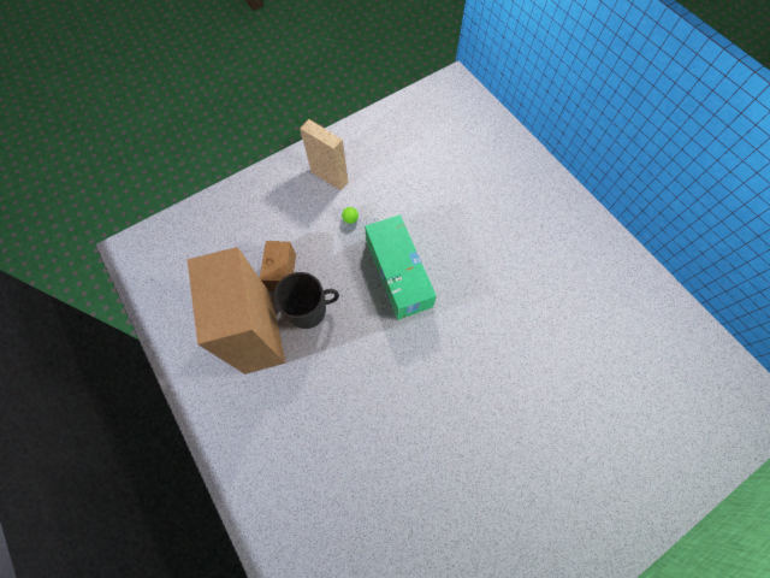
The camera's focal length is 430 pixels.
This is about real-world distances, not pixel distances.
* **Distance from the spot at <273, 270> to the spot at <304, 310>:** 11.0 centimetres
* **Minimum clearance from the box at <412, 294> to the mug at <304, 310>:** 10.2 centimetres
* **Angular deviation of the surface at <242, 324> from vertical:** 89 deg
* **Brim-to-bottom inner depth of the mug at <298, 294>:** 9.6 centimetres
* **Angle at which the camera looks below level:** 68 deg
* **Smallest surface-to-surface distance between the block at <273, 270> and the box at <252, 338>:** 1.4 centimetres
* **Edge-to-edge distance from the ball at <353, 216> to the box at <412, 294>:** 5.0 centimetres
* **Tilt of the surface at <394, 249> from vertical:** 90 deg
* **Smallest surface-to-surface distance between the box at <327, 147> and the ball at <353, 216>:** 6.7 centimetres
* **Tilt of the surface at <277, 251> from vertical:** 90 deg
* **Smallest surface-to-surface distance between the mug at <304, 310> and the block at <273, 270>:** 0.9 centimetres
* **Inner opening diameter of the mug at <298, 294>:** 9.0 centimetres
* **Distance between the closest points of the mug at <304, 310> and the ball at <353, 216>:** 18.2 centimetres
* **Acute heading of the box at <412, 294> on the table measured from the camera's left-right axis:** 70 deg
